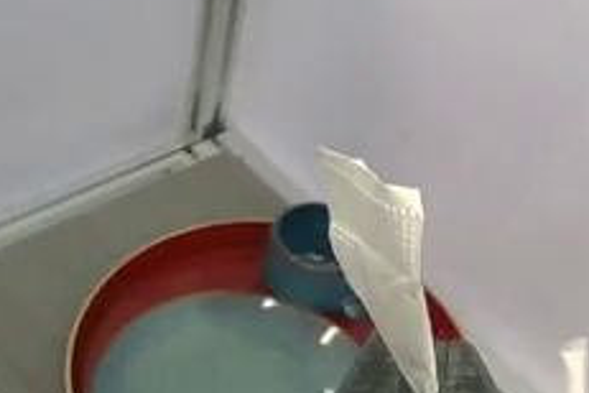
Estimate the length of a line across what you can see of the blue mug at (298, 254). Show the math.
True size ≈ 8.4 cm
Edge pixels: (286, 211), (315, 309)
Apparent size = √((315 - 286)² + (309 - 211)²) = 102 px
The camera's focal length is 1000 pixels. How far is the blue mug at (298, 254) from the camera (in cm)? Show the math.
Distance = focal length × true size / apparent size = 1000 × 8.4 / 102 = 82.4 cm
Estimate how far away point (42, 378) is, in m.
0.702
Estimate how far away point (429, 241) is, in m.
0.857
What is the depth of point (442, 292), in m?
0.873
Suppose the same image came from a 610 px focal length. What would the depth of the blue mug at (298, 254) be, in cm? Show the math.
Distance = focal length × true size / apparent size = 610 × 8.4 / 102 = 50.2 cm
